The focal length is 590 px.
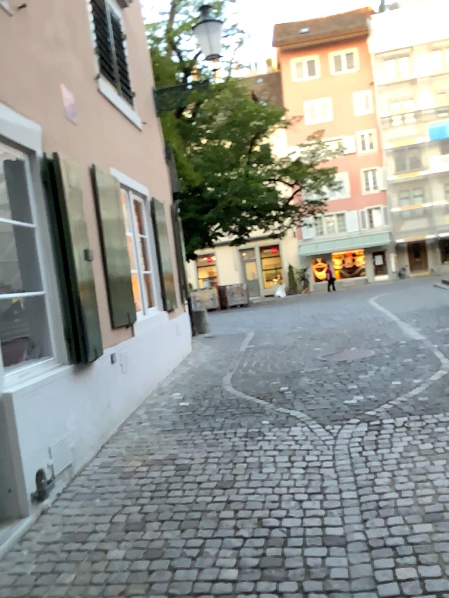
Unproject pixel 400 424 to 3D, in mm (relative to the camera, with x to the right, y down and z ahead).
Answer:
(1302, 926, 4328)

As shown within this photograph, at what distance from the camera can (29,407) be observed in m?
3.45

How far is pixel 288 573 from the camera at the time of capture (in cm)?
252

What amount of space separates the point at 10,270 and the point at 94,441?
58.3 inches

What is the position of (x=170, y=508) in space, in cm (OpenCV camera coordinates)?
(-30, 118, 329)

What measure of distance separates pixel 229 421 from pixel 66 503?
1.77 metres

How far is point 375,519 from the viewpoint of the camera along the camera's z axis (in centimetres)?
291

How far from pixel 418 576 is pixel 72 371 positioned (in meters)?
2.71

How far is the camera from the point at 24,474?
131 inches

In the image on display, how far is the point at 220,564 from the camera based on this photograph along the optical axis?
2637mm

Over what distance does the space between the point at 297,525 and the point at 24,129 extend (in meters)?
2.91

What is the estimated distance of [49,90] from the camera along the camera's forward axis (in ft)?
14.8

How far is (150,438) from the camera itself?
4699 millimetres

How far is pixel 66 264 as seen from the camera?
423 centimetres

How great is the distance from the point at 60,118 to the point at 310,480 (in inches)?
131

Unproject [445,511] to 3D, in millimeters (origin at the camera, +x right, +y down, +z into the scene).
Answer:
(1089, 1045, 2881)

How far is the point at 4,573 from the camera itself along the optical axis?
274 cm

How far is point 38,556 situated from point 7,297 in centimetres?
179
